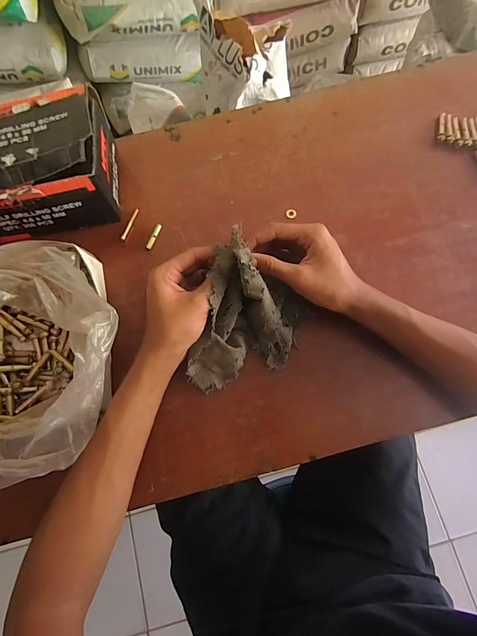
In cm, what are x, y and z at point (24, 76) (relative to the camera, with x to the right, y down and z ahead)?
(-53.0, -60.0, 82.9)

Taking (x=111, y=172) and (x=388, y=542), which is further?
(x=388, y=542)

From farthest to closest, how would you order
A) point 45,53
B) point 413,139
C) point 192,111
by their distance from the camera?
point 192,111, point 45,53, point 413,139

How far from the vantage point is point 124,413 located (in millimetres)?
324

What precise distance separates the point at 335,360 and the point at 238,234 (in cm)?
18.4

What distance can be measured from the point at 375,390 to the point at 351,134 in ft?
1.165

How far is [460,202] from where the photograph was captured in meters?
0.446

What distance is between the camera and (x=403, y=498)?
52.5 cm

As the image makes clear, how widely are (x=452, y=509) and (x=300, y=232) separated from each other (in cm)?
105.6

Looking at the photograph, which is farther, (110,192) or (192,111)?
(192,111)

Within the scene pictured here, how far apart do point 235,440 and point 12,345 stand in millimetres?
291

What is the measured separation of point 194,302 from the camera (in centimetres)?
34.2

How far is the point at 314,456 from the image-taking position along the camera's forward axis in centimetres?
37.0

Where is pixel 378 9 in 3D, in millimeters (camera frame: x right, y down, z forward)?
(412, -905, 980)

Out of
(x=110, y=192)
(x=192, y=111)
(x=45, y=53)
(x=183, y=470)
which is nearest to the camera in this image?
(x=183, y=470)

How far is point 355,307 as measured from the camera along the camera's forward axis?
356mm

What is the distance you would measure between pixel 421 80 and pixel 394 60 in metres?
0.866

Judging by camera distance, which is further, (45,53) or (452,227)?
(45,53)

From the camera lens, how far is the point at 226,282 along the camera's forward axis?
0.358 m

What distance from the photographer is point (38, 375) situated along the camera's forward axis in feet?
1.285

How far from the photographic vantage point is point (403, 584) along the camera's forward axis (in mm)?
439

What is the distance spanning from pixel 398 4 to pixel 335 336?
1156mm

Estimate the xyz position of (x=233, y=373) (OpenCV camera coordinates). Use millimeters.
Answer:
(-5, 64, 385)
